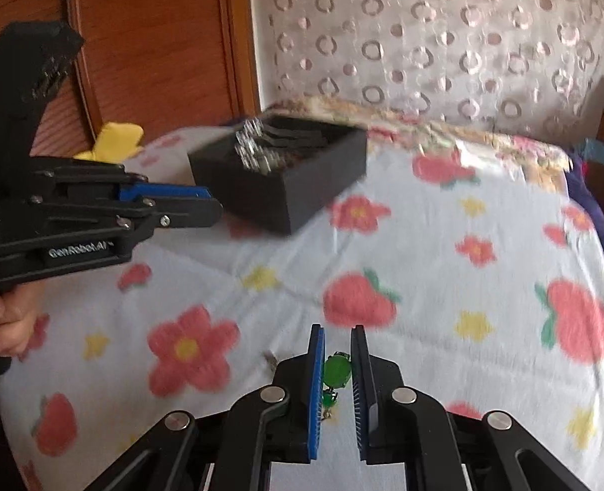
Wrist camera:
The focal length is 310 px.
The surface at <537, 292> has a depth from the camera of 178 millimetres.
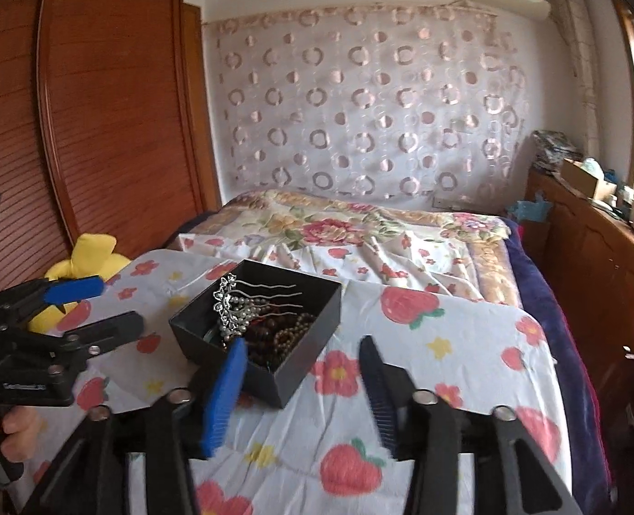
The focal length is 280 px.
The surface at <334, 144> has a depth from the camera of 1908 millimetres.
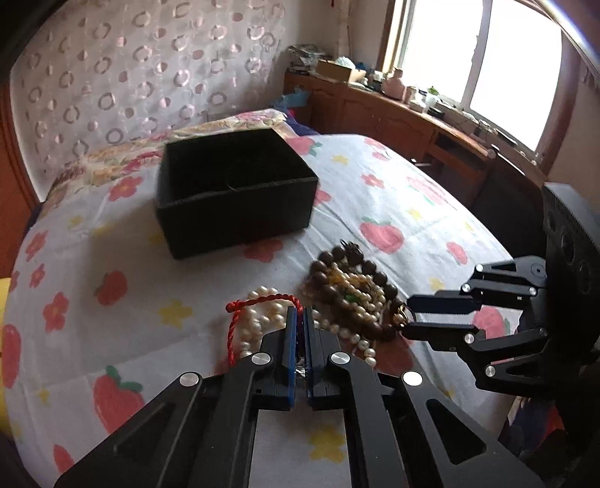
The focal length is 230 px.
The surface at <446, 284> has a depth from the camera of 194 millimetres.
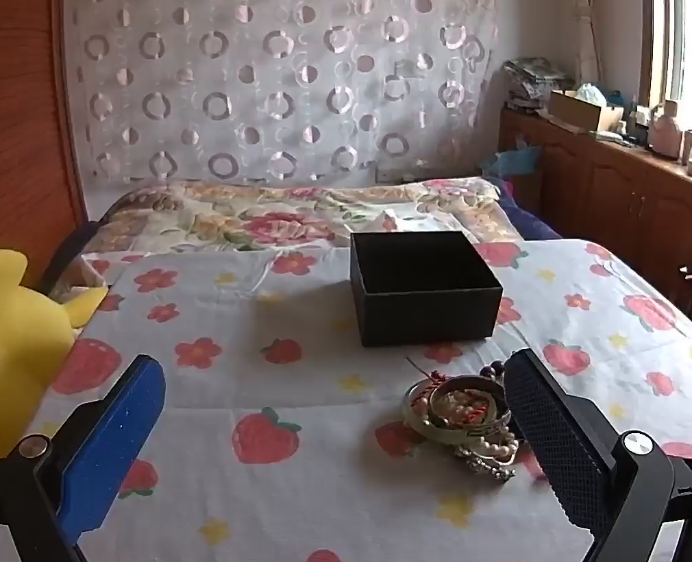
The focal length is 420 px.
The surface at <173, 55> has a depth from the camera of 1743 millimetres.
